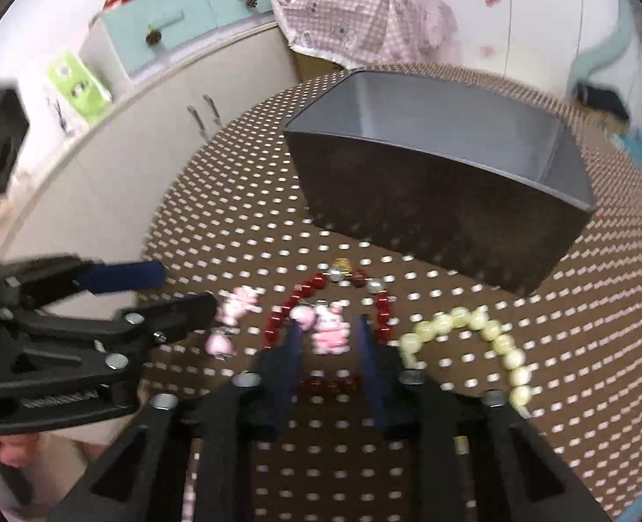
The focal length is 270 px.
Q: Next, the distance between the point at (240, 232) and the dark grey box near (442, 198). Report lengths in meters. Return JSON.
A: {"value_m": 0.136}
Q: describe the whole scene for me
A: a round surface covered in a brown cloth with white dots holds an open dark box, a red beaded bracelet, a pale yellow-green one and some pink charms. black gripper jaws come in from the bottom, and another black gripper is on the left. pale cabinets and a pinkish patterned cloth are in the background.
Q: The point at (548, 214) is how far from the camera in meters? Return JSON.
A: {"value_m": 0.075}
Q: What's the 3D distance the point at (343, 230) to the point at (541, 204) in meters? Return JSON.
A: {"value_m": 0.109}
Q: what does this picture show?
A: black gripper jaws reach toward beaded bracelets on a brown polka dot cloth, with an open dark box behind them.
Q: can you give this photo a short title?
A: gripper over beaded bracelets
